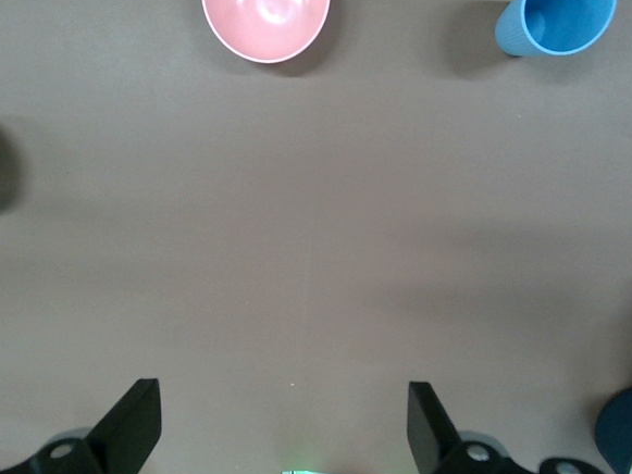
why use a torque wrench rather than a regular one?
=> It lets you tighten a bolt to a set torque so you don't over- or under-tighten it.
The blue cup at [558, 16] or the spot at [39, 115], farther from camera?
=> spot at [39, 115]
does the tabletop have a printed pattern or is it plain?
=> It's plain grey with no printed pattern, just soft shadows and a few specks.
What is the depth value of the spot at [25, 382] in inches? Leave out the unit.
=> 25.5
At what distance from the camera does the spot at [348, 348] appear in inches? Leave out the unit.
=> 23.6
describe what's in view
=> A mostly empty grey surface with a pink bowl and a light blue cup at the top edge, a dark blue round object at the lower right, and two black gripper fingers at the bottom.
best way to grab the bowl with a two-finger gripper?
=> Pinch the rim, one finger inside
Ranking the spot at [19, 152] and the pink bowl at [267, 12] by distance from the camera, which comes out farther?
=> spot at [19, 152]
